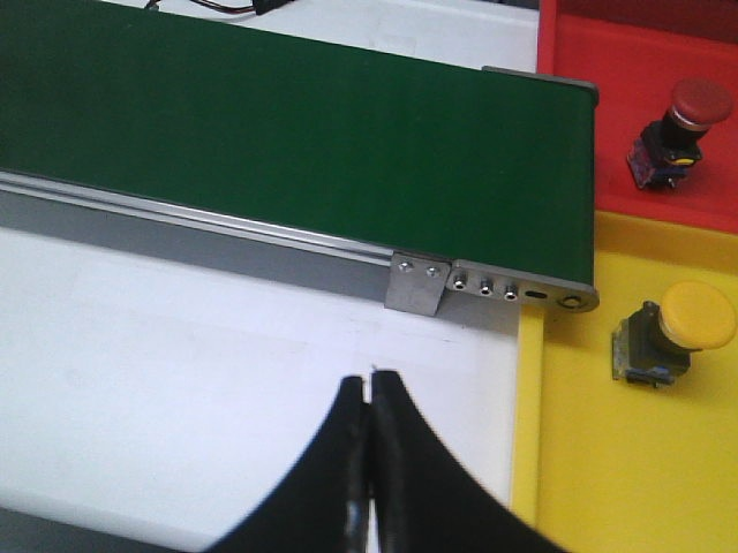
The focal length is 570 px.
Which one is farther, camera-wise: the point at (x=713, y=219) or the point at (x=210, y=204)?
the point at (x=713, y=219)
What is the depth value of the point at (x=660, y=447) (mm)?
~334 mm
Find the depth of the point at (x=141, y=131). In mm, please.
~344 mm
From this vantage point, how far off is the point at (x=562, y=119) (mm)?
~366 mm
